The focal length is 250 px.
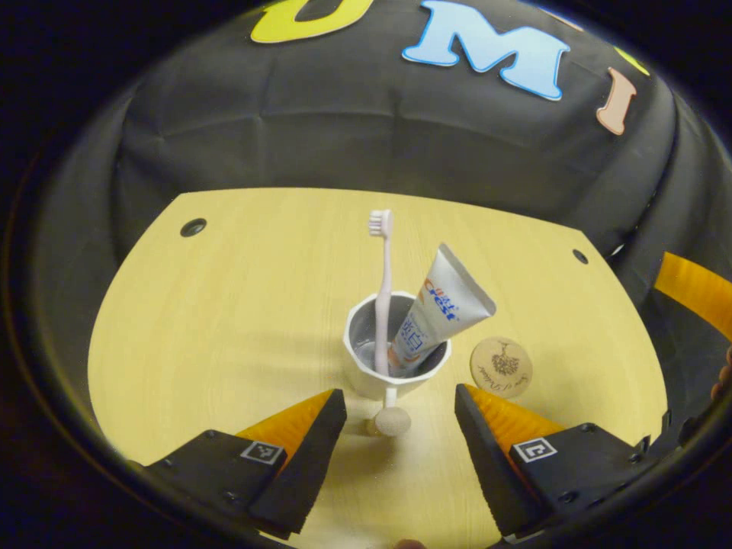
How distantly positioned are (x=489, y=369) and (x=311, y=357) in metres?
0.222

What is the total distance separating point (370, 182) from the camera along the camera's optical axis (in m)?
0.563

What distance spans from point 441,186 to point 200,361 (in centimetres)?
63.3

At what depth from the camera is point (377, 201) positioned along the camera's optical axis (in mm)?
501

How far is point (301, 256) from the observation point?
0.368 metres

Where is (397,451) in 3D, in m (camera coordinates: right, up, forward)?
(0.026, -0.207, 0.188)

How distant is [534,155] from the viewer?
44.7cm

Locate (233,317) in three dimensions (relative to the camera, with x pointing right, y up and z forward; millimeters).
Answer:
(-175, -62, 282)

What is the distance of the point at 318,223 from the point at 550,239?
58.7 centimetres

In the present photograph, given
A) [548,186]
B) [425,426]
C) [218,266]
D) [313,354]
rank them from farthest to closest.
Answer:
[548,186]
[218,266]
[313,354]
[425,426]

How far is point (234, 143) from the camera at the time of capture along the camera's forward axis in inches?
18.15

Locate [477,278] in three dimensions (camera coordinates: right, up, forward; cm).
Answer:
(18.6, -0.7, 37.7)

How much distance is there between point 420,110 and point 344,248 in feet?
1.267

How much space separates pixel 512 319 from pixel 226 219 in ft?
1.845

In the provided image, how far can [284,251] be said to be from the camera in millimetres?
373

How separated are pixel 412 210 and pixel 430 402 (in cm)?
41.3

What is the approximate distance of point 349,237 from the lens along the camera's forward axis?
41.0cm

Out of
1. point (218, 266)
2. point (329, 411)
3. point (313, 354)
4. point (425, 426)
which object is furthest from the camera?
point (218, 266)

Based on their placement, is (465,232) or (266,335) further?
(465,232)

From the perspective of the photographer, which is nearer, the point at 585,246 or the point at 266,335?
the point at 266,335

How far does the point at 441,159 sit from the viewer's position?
50.1 cm

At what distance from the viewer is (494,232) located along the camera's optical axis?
0.485m

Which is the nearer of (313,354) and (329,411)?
(329,411)
